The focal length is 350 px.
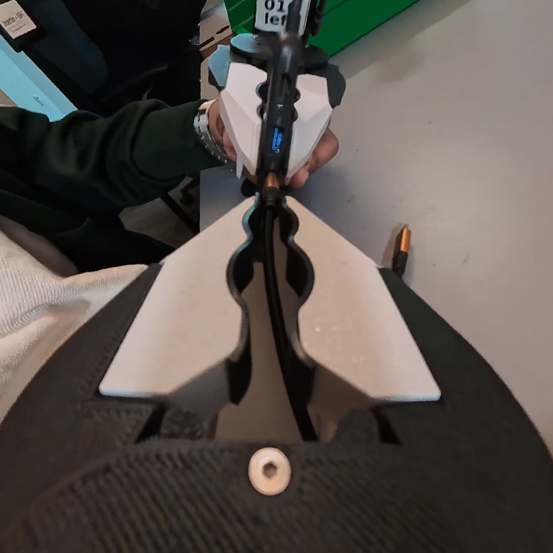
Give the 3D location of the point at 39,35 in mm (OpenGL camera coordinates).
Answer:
(-570, 582, -760)

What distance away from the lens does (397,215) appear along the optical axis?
0.779 ft

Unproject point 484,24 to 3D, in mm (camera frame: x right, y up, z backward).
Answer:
(205, 249, -315)

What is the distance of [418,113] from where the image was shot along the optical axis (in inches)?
11.28

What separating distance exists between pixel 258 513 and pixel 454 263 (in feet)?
0.62

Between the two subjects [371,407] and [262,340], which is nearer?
[371,407]

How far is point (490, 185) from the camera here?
0.22m

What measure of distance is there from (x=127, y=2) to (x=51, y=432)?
3.571 ft

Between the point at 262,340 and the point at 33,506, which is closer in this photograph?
the point at 33,506

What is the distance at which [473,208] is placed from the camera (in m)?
0.22

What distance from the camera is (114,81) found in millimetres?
973

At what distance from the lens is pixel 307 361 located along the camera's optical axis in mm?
74

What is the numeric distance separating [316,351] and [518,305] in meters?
0.15

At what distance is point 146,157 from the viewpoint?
1.099 feet

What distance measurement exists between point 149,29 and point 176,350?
1.08 metres

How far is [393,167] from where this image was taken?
0.27 m
